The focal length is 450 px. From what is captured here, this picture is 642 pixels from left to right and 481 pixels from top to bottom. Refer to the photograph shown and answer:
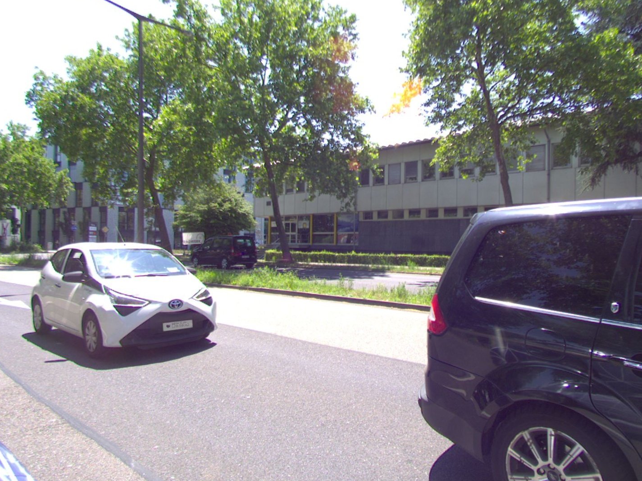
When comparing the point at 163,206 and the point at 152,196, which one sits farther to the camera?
the point at 163,206

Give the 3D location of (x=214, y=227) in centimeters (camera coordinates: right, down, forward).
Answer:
(-1125, -132, 4916)

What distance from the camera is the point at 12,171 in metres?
58.0

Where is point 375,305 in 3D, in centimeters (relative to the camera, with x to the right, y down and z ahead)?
(128, 147, 1038)

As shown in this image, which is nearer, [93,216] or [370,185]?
[370,185]

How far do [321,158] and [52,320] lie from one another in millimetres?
19029

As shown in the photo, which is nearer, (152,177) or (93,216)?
(152,177)

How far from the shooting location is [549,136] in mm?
25500

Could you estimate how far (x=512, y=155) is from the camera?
20.1m

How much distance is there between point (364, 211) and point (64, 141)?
68.4 feet

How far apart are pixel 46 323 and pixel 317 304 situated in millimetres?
5652

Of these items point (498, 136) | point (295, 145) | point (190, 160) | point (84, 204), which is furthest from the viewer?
point (84, 204)

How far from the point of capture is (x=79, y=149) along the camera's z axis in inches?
1251

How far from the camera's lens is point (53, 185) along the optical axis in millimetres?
59239

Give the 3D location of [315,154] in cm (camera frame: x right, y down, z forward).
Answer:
(-24, -445, 2380)

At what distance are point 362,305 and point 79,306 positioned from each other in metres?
6.14

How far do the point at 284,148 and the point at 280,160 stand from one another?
408cm

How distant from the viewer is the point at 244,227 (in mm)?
52234

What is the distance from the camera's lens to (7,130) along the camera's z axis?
208ft

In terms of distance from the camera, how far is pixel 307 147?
974 inches

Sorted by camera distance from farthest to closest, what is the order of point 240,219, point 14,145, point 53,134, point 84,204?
point 84,204 > point 14,145 > point 240,219 > point 53,134

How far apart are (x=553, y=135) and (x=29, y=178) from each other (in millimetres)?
57051

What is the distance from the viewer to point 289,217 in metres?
41.8
